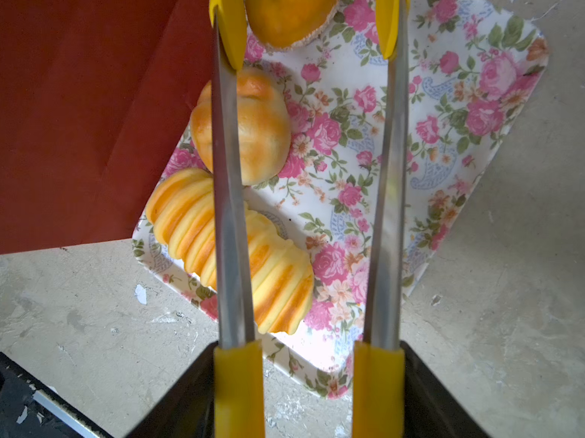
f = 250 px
[INFO] the round bun at column 265, row 130 lateral position vs fingertips: 2.8 cm left.
[INFO] the floral tray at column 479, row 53 from gripper fingertips: 22.9 cm.
[INFO] the round bun at column 265, row 130 approach-axis distance ahead of gripper: 11.4 cm.
